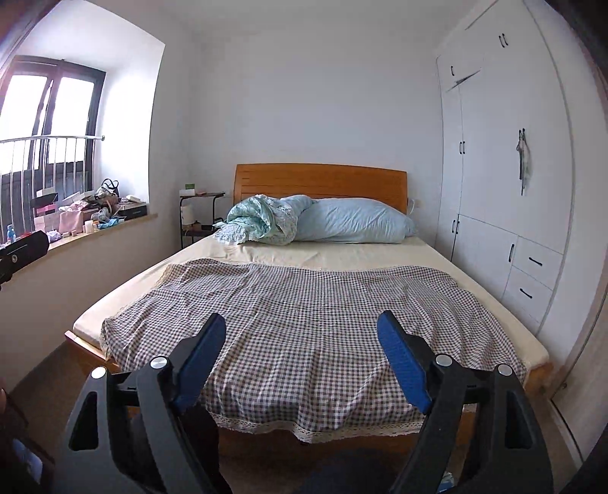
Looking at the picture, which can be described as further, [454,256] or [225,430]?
[454,256]

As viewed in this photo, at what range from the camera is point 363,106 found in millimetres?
2015

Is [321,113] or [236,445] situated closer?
[236,445]

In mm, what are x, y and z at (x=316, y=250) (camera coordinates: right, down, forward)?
(89, -12, 1489)

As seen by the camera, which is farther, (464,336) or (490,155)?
(490,155)

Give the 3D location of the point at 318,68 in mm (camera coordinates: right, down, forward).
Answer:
(174, -1954, 1923)

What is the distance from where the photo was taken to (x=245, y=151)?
89.10 inches

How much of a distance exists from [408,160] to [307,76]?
4.563ft

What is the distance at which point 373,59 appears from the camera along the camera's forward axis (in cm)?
182.1

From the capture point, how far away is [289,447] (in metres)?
0.458

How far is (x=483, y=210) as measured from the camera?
56.10 inches

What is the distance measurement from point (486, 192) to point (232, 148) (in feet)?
8.007

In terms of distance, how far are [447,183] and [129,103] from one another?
331.7 centimetres

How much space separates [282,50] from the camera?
1879 millimetres

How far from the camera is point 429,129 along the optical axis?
1.996 m

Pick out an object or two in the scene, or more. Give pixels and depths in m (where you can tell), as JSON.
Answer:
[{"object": "cluttered windowsill", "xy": [87, 220]}, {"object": "brown-and-white checked cloth", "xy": [304, 315], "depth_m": 0.773}]

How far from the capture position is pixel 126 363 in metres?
0.444

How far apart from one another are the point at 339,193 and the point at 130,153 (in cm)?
206.0
